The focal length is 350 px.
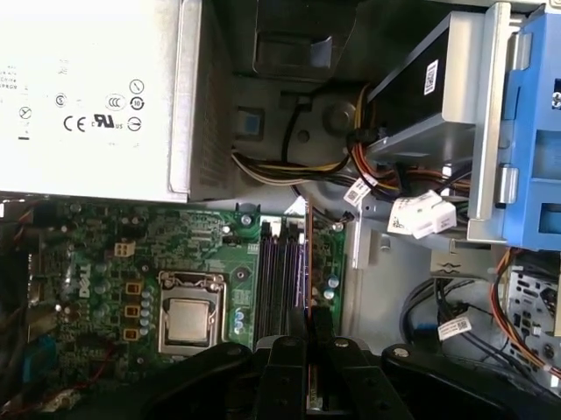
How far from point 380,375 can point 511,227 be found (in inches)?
3.07

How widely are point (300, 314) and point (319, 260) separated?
0.127m

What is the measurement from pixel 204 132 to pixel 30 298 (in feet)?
0.735

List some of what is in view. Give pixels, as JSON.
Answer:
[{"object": "thin dark ram strip", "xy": [309, 262]}]

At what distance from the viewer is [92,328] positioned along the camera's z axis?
0.273m

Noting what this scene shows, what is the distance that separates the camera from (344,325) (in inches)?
11.46

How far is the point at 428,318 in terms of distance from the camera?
0.298 meters

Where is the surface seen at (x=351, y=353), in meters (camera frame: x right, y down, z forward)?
(0.022, 0.045, 0.110)

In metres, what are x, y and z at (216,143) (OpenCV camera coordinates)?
(-0.034, -0.037, 0.183)

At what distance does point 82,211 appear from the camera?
0.268 metres

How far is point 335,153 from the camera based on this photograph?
28.2cm

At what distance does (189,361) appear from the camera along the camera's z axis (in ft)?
0.328

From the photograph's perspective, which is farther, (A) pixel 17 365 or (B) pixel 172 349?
(B) pixel 172 349

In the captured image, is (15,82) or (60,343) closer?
(15,82)

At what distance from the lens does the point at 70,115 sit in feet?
0.410

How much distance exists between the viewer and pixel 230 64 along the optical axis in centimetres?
23.4

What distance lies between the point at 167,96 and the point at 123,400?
98mm

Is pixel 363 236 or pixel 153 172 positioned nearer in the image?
pixel 153 172
